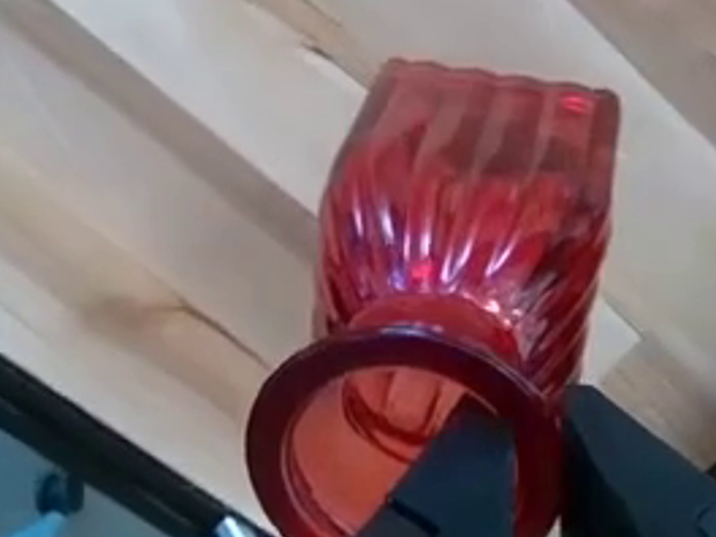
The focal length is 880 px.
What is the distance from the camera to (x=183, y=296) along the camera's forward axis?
0.260 metres

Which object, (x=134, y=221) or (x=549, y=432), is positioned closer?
(x=549, y=432)

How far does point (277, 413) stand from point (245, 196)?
5.72 inches

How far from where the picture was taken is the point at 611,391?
26.4 cm

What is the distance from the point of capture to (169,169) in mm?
245

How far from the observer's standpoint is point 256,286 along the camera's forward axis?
0.257 m

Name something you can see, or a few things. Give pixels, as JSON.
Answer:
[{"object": "red vase", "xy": [459, 334]}]

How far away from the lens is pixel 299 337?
0.262 meters

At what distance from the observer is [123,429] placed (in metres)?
0.278

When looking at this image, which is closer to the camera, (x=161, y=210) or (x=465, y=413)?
(x=465, y=413)

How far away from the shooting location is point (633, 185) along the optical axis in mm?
240

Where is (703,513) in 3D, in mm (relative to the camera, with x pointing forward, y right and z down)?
(69, 28, 20)

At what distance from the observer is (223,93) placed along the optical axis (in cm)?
23.7

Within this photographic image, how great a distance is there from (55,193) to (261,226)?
0.056 metres

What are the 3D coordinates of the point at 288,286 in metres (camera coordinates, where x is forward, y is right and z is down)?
(0.257, -0.019, 0.005)

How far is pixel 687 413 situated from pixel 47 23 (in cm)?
21.4

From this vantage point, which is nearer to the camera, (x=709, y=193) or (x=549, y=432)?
(x=549, y=432)

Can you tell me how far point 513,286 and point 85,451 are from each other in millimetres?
204
